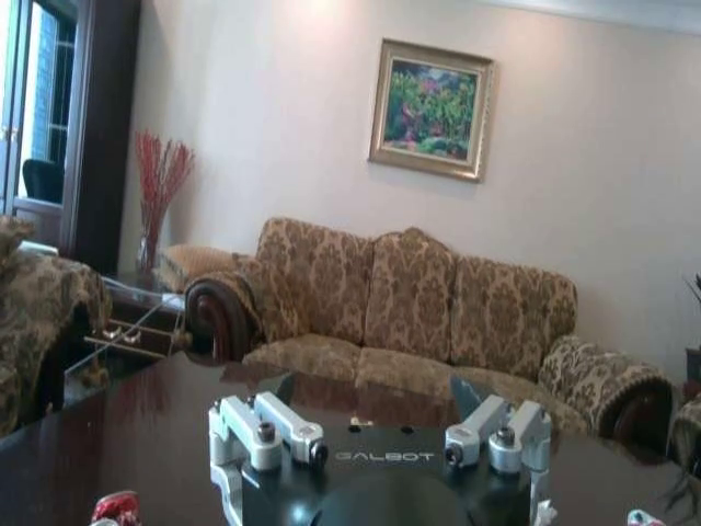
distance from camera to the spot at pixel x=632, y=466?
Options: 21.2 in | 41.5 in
41.5 in
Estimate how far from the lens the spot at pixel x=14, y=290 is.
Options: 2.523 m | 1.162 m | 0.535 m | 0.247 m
1.162 m
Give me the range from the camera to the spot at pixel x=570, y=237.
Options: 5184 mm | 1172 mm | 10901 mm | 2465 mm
2465 mm
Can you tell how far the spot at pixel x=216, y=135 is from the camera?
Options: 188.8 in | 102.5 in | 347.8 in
102.5 in
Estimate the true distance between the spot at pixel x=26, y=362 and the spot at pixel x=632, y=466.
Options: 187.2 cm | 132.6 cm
187.2 cm
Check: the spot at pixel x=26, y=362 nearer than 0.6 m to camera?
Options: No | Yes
No
